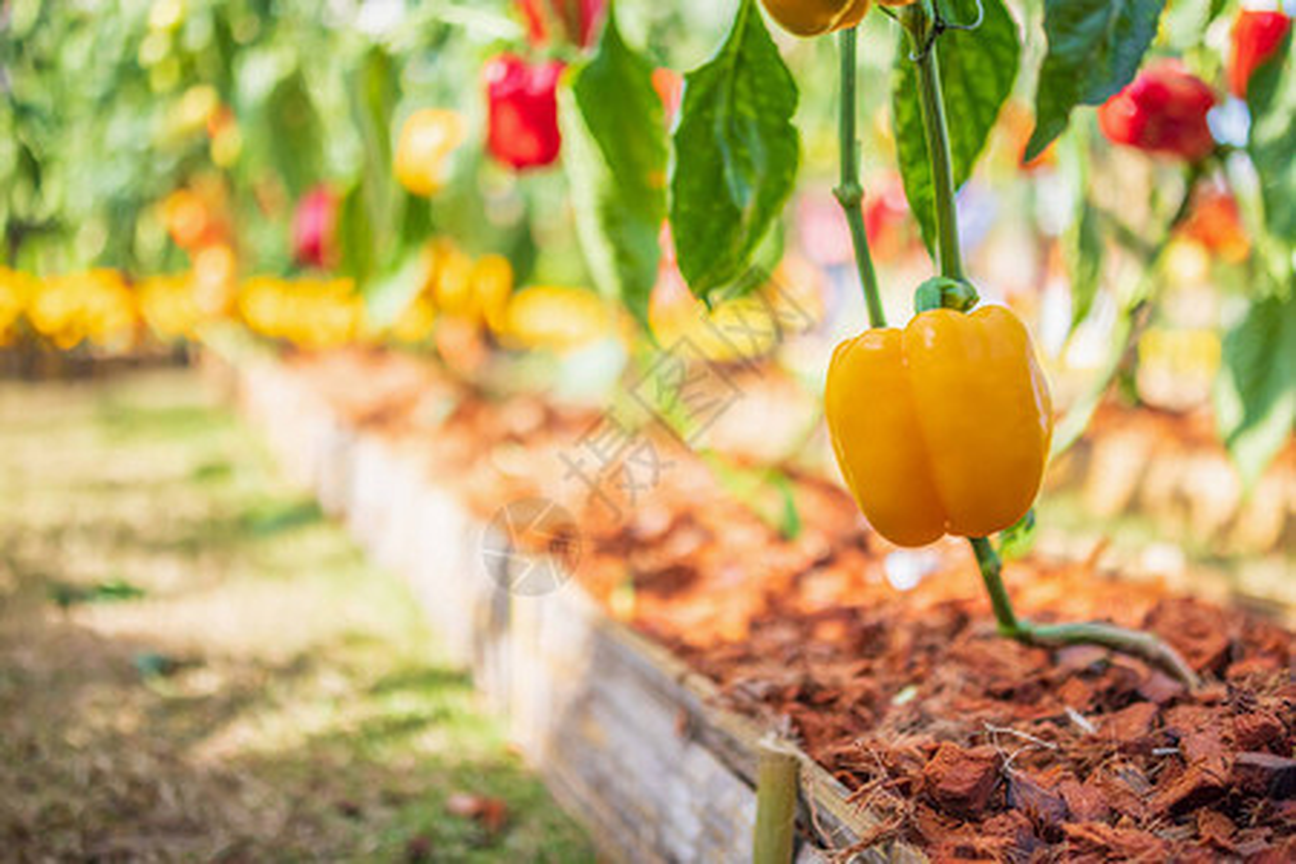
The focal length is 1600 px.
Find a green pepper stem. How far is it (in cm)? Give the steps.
Pixel: (853, 185)
Edges: (842, 33), (874, 326)
Apparent span = √((874 − 842)² + (326 − 33)²) = 295 px
Real span ≈ 13.8 cm
Depth = focal length × real span ÷ apparent span = 1600 × 13.8 ÷ 295 = 74.8 cm
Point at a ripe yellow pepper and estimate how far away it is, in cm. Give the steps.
Pixel: (940, 424)
Edges: (920, 545), (960, 312)
Apparent span = √((960 − 920)² + (545 − 312)²) = 236 px
Real span ≈ 9.9 cm
Depth = focal length × real span ÷ apparent span = 1600 × 9.9 ÷ 236 = 67.1 cm
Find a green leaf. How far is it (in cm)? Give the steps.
Pixel: (617, 168)
Edges: (609, 12), (640, 321)
Apparent span = √((640 − 609)² + (321 − 12)²) = 311 px
Real span ≈ 15.9 cm
Depth = focal length × real span ÷ apparent span = 1600 × 15.9 ÷ 311 = 81.8 cm
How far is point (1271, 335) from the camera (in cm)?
94.5
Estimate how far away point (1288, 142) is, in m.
0.852
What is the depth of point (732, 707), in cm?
91.1
